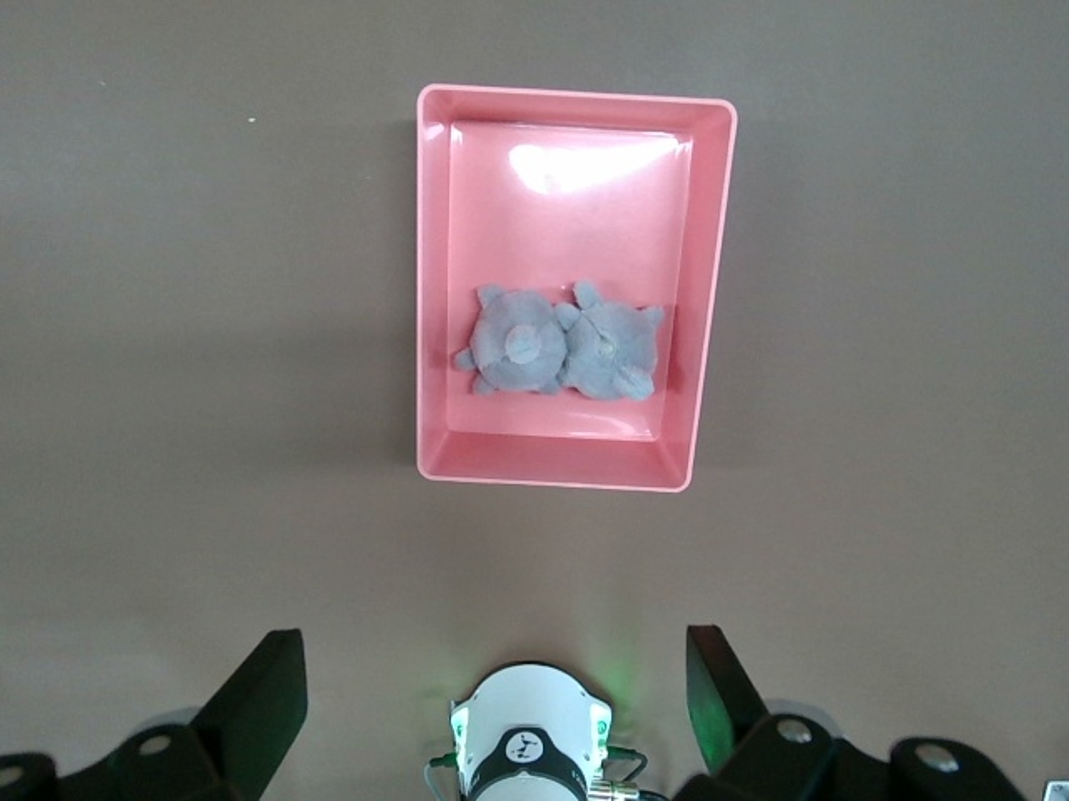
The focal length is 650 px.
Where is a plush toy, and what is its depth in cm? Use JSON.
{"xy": [610, 362], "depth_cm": 56.3}
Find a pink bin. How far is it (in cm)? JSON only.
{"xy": [552, 191], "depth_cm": 59.3}
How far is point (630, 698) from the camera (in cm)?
75.9
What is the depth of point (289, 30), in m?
0.555
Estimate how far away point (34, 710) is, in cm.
77.9
